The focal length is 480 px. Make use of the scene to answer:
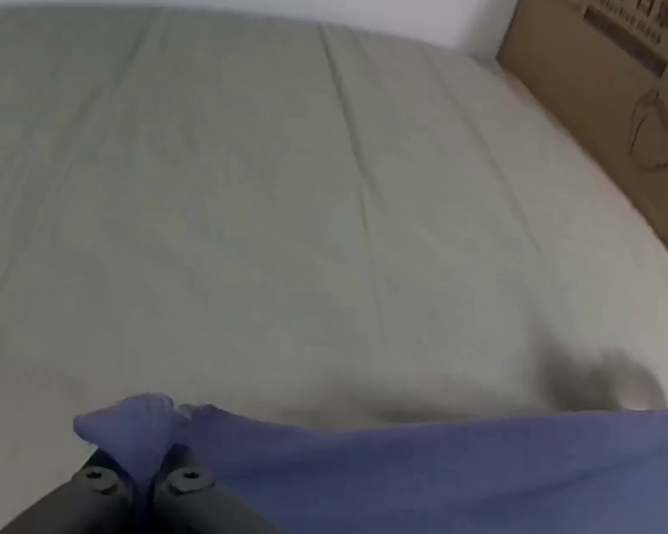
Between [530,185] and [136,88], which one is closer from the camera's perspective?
[136,88]

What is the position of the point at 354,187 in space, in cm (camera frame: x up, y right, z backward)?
(7.8, 2.3, -48.3)

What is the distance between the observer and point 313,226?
1.381ft

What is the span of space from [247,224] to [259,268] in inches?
1.89

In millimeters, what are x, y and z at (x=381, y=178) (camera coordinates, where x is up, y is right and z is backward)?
(91, 53, -510)

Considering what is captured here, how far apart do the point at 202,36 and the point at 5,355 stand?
1.867 feet

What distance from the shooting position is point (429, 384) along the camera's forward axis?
35.4 cm

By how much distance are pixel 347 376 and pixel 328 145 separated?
28.1 centimetres

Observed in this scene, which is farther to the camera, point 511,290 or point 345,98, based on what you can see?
point 345,98

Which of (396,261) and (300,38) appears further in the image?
(300,38)

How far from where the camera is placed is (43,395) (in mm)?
238

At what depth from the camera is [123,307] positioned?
29.9 centimetres

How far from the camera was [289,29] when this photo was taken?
75.7 cm

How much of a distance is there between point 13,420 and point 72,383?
1.69 inches

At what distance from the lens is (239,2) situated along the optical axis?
77.5 cm

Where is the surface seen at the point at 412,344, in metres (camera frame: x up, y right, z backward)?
(-0.058, 0.062, -0.373)

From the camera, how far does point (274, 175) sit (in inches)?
17.82

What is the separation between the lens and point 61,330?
269mm

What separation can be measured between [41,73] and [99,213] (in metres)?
0.269

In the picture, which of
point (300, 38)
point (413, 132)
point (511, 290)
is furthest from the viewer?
point (300, 38)

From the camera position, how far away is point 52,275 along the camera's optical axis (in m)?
0.293

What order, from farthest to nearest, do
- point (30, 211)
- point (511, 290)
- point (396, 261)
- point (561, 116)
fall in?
point (561, 116) > point (511, 290) > point (396, 261) > point (30, 211)

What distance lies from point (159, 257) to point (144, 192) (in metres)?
0.076
